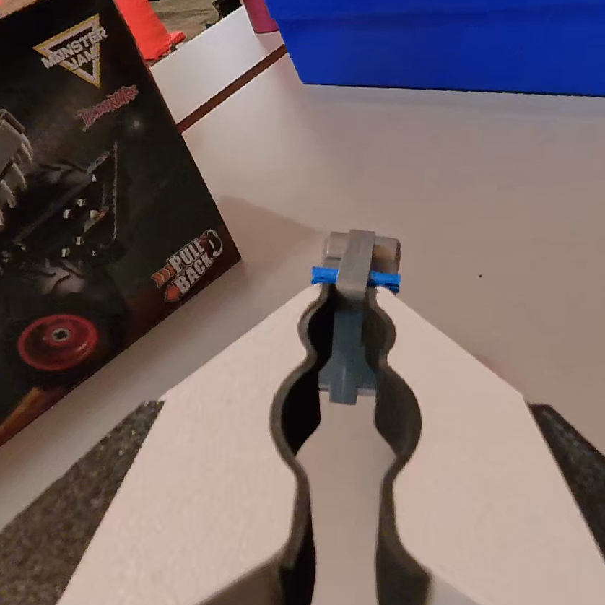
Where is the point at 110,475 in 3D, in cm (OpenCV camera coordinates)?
(-2.7, 2.5, 8.3)

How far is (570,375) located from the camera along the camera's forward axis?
0.200 m

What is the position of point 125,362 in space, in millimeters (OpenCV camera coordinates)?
(-86, 31, 291)

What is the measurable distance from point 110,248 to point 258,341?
18.3 cm

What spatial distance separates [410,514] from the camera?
0.242 feet

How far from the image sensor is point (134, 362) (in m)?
0.289

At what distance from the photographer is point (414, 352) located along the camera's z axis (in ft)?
0.354

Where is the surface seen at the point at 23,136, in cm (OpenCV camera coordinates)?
(-10.6, -6.2, 24.0)

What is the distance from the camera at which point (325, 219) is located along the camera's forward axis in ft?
1.076

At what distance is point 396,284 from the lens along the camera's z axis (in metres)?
0.160

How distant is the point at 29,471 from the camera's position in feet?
0.836

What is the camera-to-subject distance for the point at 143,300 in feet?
0.965

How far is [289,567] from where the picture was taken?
0.068 meters
